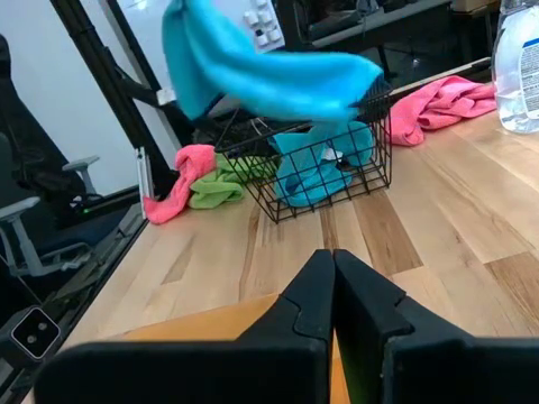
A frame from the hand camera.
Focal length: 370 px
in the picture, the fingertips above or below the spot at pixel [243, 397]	above
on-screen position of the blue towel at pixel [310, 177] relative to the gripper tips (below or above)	above
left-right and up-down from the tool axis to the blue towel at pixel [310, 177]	right 2 millimeters, down 81 millimeters
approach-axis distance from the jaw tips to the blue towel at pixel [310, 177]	362 millimeters
